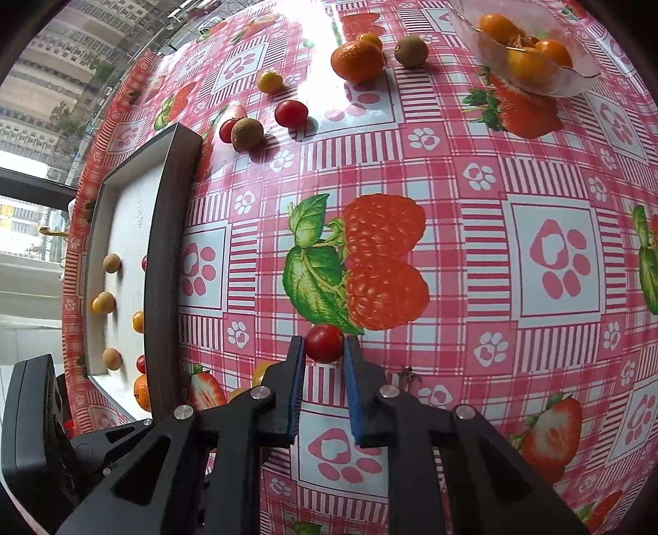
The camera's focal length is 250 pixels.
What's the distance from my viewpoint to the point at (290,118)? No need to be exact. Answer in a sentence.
Its depth is about 6 inches.

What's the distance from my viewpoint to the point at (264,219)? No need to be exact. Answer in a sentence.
Its depth is about 6 inches.

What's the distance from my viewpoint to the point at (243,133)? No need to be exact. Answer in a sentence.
Its depth is about 6 inches.

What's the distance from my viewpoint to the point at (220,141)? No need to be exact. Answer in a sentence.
Its depth is about 8 inches.

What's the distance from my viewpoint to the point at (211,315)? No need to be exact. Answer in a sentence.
Its depth is about 7 inches.

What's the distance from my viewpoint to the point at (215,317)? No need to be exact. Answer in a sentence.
Its depth is about 7 inches.

